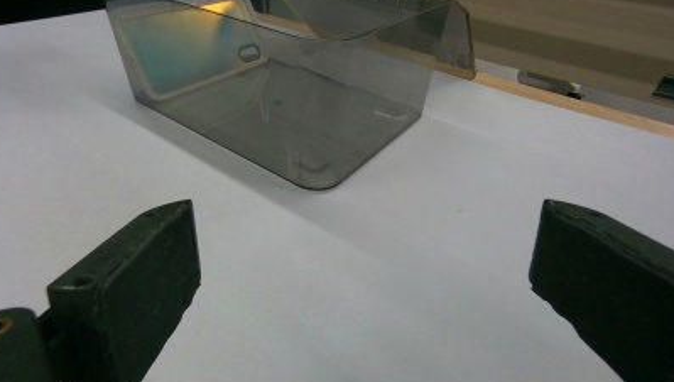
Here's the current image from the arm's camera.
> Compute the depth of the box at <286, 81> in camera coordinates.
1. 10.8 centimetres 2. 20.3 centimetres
2. 20.3 centimetres
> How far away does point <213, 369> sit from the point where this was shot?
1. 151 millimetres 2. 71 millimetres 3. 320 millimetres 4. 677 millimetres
1. 151 millimetres
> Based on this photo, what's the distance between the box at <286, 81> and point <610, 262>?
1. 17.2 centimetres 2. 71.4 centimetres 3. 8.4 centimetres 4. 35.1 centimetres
1. 17.2 centimetres
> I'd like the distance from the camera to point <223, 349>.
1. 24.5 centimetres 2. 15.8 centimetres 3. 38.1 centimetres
2. 15.8 centimetres
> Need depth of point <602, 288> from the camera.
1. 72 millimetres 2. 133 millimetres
1. 72 millimetres
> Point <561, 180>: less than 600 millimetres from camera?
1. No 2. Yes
2. Yes
